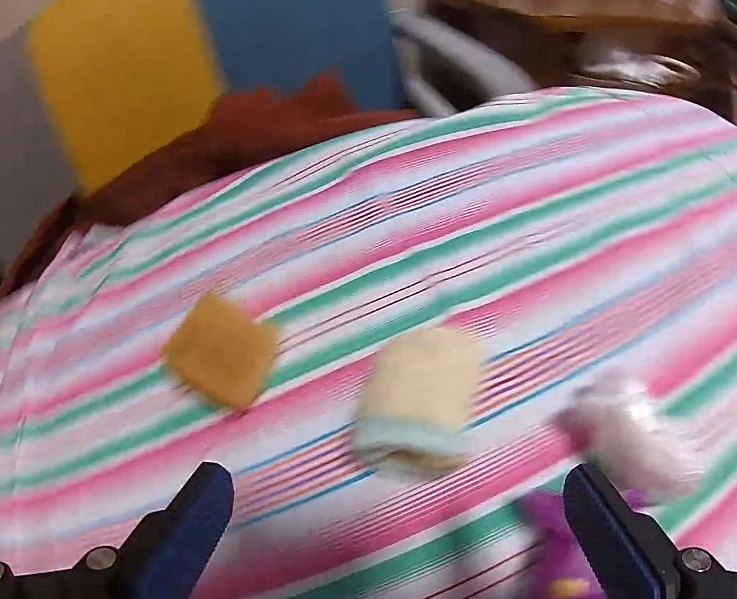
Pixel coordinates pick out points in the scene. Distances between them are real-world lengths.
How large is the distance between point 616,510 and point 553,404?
0.154 metres

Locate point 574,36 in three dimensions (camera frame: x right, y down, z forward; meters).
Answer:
(0.434, -0.591, 0.762)

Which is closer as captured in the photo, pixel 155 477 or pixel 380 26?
pixel 155 477

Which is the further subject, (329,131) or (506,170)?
(329,131)

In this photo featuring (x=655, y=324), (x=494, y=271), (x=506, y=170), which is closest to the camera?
(x=655, y=324)

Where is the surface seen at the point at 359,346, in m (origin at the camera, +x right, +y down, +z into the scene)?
(-0.005, 0.029, 0.275)

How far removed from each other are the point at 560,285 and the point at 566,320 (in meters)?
0.029

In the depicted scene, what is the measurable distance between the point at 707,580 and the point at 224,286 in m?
0.342

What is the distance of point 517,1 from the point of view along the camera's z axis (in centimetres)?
73.0

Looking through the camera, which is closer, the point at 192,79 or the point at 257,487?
the point at 257,487

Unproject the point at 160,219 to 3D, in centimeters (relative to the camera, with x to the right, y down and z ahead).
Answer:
(-21.8, -8.7, 42.2)

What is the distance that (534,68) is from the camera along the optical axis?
2.498 feet

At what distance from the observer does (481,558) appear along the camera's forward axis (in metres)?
0.177

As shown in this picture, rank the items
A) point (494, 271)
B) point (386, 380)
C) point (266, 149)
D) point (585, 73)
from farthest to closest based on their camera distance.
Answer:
point (585, 73)
point (266, 149)
point (494, 271)
point (386, 380)

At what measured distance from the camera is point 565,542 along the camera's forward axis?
0.490 ft

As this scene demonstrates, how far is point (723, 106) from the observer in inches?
41.21

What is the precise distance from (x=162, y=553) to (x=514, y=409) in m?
0.200

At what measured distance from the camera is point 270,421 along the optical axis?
253mm

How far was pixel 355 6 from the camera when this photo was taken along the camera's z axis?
0.760 meters

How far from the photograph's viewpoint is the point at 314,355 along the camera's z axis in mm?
277

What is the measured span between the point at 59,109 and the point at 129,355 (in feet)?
2.588

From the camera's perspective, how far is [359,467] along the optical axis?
223 mm

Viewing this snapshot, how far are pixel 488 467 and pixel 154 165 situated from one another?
83.9 cm
